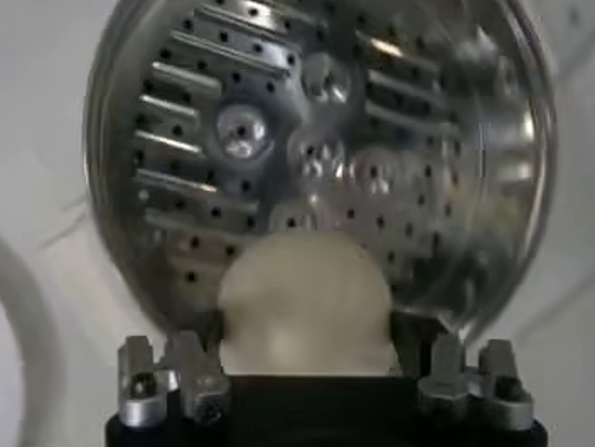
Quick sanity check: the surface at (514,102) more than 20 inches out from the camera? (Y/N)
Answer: N
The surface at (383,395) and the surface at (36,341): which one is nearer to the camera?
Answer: the surface at (383,395)
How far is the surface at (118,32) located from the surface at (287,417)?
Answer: 8.5 inches
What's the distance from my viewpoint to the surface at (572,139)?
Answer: 24.0 inches
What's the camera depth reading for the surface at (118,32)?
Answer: 10.9 inches
